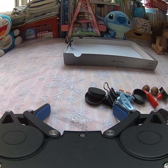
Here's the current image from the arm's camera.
Q1. Which is closer: the shallow white cardboard tray @ x=108, y=60, the black round tin @ x=94, y=96? Format: JSON
A1. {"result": "black round tin"}

Q2. Is the large black binder clip @ x=111, y=95 further away from the camera than the snowflake-patterned counter @ x=24, y=77? Format: JSON
A2. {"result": false}

Q3. I'm checking: the red crate @ x=40, y=30 further than 70 cm from the camera? Format: JSON
A3. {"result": false}

Q4. What's the camera's distance to point x=113, y=45 in cm? Format: JSON
A4. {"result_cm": 42.9}

